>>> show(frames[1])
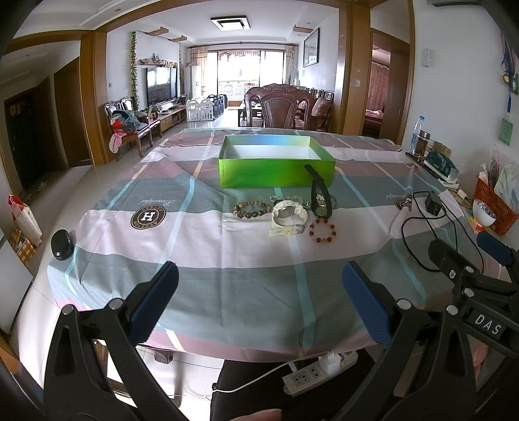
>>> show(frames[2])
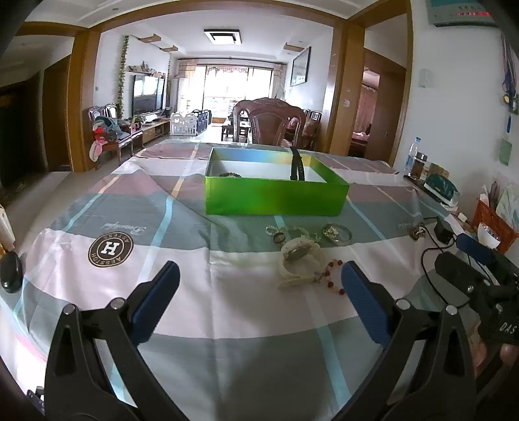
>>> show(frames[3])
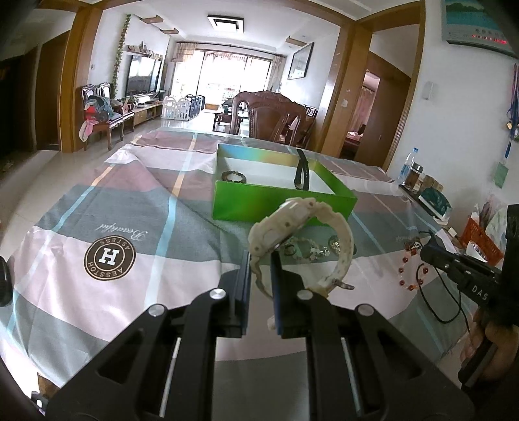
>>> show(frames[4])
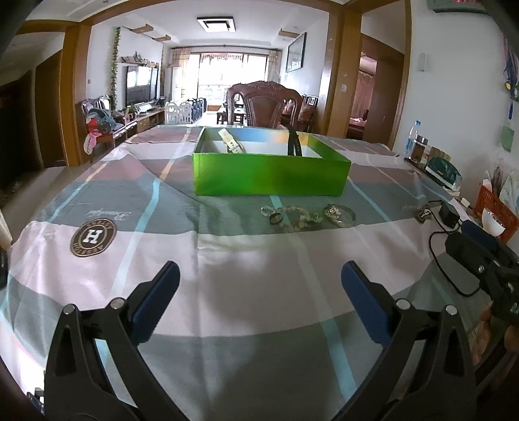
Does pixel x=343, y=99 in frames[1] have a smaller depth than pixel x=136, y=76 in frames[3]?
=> Yep.
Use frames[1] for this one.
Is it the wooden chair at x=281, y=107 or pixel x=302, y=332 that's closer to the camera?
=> Pixel x=302, y=332.
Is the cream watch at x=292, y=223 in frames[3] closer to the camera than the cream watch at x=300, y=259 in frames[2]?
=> Yep.
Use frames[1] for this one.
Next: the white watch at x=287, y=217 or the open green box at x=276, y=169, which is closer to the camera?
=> The white watch.
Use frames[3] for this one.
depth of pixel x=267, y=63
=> ~477.5 cm.
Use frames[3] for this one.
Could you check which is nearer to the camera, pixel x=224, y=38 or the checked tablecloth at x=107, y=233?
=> The checked tablecloth at x=107, y=233.
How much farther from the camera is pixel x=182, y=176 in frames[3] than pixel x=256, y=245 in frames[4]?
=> 19.5 cm.
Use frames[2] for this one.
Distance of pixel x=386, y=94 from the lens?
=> ~252.6 cm.
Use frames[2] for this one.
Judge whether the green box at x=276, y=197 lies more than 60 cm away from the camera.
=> Nope.
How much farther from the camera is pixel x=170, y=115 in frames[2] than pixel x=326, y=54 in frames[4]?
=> 299.3 cm.
